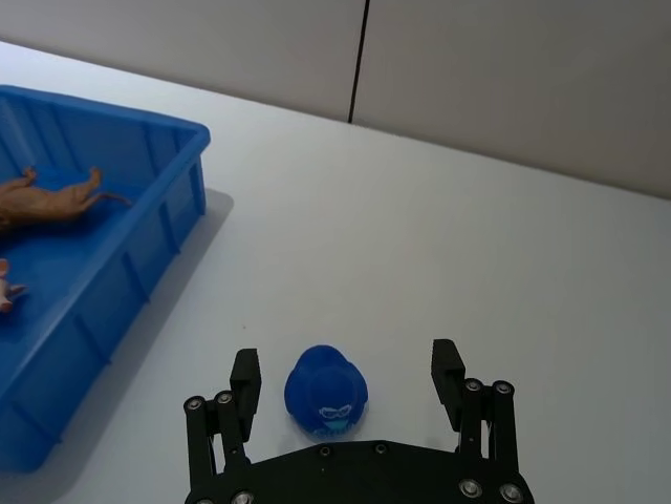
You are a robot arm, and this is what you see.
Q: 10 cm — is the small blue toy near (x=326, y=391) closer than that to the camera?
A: no
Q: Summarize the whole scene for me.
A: A black two-fingered gripper is positioned over a white surface, with a small, rounded blue toy between its open fingers. On the left is a blue plastic bin holding brown and pinkish animal figures. A plain, pale wall or panel with a dark vertical seam runs along the back.
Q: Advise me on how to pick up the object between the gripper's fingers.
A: Center the fingers on either side of its rounded body and close them gently so it doesn't slip or get squashed.
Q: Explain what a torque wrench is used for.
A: A torque wrench is used to tighten bolts or nuts to a specific torque so they are neither too loose nor too tight.
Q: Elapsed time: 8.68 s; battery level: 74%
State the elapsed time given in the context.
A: The elapsed time is 8.68 s.
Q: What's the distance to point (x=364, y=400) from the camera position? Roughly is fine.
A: ~23 cm
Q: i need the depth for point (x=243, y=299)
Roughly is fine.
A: ~29 cm
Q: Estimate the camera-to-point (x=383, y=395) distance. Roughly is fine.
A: ~26 cm
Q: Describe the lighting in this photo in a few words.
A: Soft, slightly dim indoor lighting.
